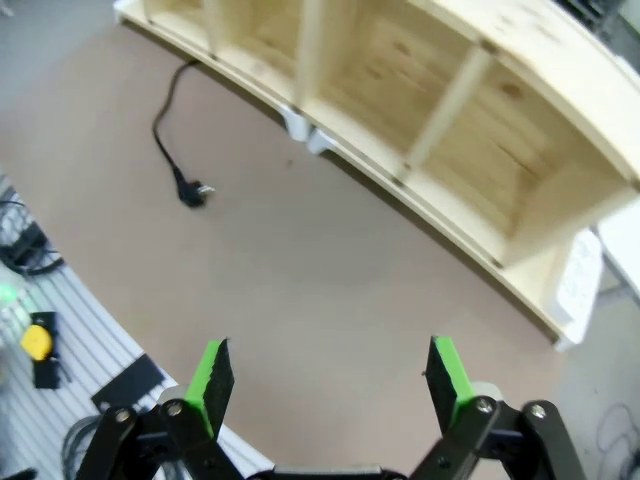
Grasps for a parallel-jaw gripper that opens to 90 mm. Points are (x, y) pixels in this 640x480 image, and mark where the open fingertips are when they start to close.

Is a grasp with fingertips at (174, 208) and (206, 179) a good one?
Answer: Yes

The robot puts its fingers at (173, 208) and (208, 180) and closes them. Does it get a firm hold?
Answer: Yes

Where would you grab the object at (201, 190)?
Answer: [[170, 195], [191, 176]]

